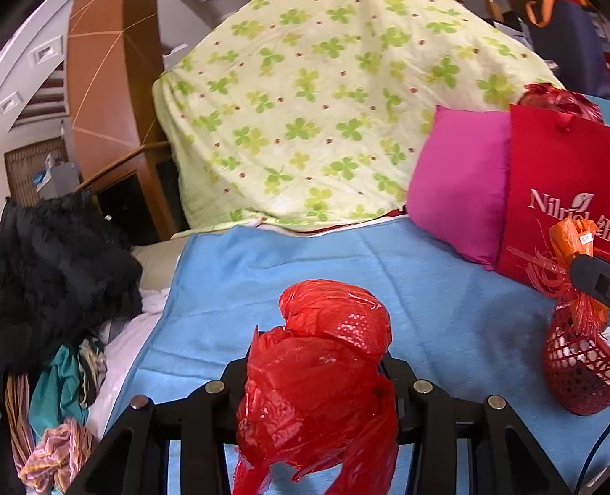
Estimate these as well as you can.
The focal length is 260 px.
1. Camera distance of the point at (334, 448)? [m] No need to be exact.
It's 0.06 m away.
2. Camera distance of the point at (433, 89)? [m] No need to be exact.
It's 0.61 m away.
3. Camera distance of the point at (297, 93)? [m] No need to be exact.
It's 0.88 m away.
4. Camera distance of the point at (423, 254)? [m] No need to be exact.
It's 0.53 m away.
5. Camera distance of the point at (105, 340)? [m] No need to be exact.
It's 0.49 m away.
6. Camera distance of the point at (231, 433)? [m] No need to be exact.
It's 0.06 m away.
